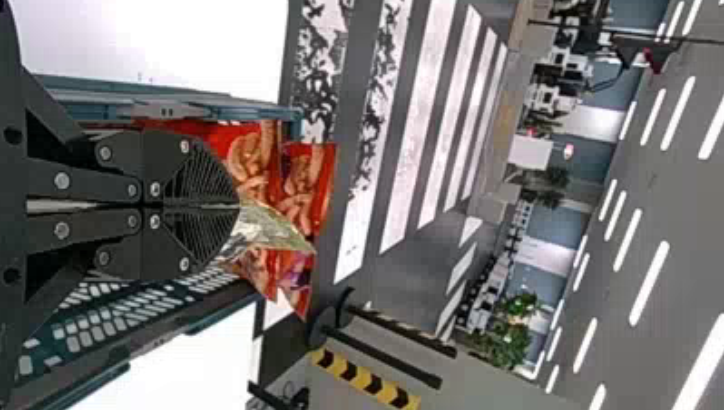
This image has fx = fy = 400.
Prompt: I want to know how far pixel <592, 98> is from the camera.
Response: 1245.6 cm

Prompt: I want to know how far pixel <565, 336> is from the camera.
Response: 1026.0 cm

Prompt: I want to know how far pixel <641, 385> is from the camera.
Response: 450.3 cm

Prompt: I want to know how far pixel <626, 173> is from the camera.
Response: 959.7 cm

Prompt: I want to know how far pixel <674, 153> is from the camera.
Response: 625.7 cm

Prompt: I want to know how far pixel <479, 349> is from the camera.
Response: 956.4 cm

